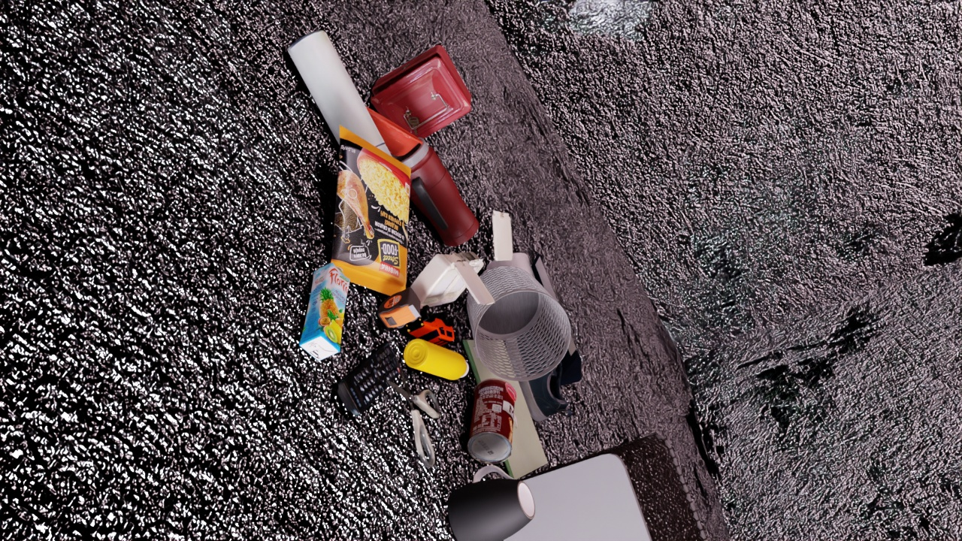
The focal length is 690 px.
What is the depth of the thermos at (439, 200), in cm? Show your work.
Edges: (408, 153), (465, 241)
Actual span parallel to the image plane ≈ 19.0 cm
Span in the image = √((465 - 408)² + (241 - 153)²) = 105 px
Depth = focal length · actual span / span in the image = 690 · 19.0 / 105 = 124.9 cm
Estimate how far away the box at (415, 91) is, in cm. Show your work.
Edges: (374, 109), (454, 63)
Actual span parallel to the image plane ≈ 17.2 cm
Span in the image = √((454 - 374)² + (109 - 63)²) = 92 px
Depth = focal length · actual span / span in the image = 690 · 17.2 / 92 = 129.0 cm
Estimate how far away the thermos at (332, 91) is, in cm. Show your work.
Edges: (319, 30), (385, 152)
Actual span parallel to the image plane ≈ 21.5 cm
Span in the image = √((385 - 319)² + (152 - 30)²) = 139 px
Depth = focal length · actual span / span in the image = 690 · 21.5 / 139 = 106.7 cm
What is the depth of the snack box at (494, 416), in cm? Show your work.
Edges: (495, 378), (487, 463)
Actual span parallel to the image plane ≈ 13.5 cm
Span in the image = √((495 - 487)² + (463 - 378)²) = 85 px
Depth = focal length · actual span / span in the image = 690 · 13.5 / 85 = 109.6 cm
